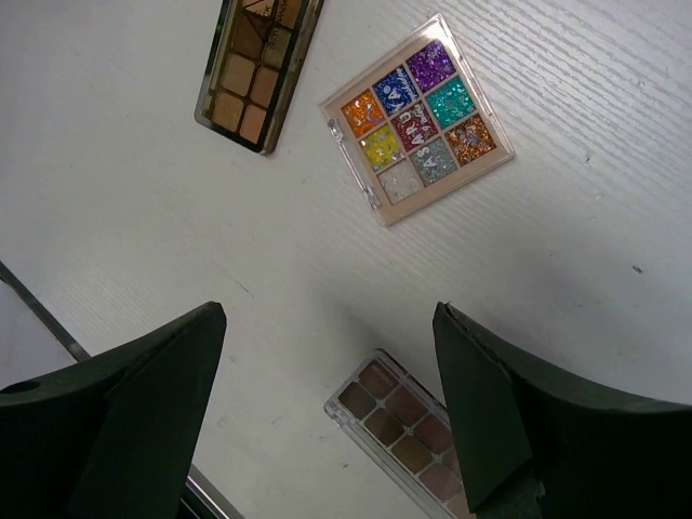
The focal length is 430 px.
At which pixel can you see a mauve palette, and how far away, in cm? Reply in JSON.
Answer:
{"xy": [406, 427], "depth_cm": 23.5}

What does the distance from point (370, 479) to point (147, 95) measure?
0.280 metres

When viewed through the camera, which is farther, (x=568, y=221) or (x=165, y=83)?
(x=165, y=83)

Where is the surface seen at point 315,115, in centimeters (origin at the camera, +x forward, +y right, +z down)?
(22.5, -1.7, -8.0)

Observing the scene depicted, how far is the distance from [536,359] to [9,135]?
1.362ft

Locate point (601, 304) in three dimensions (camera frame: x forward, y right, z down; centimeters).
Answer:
(18.7, 11.4, 1.7)

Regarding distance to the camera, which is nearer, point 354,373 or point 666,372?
point 666,372

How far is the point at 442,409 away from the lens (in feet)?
0.744

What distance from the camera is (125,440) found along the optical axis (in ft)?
0.271

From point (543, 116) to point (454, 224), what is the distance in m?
0.060

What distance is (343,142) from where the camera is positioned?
21.7cm

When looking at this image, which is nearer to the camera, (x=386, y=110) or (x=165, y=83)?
(x=386, y=110)

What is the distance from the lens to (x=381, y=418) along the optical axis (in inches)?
9.46

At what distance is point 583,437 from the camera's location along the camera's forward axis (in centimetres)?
5.8

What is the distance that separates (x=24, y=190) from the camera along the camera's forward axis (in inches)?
13.51

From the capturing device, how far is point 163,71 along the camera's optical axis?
0.853ft

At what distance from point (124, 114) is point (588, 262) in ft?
0.951

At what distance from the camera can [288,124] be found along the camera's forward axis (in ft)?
0.762
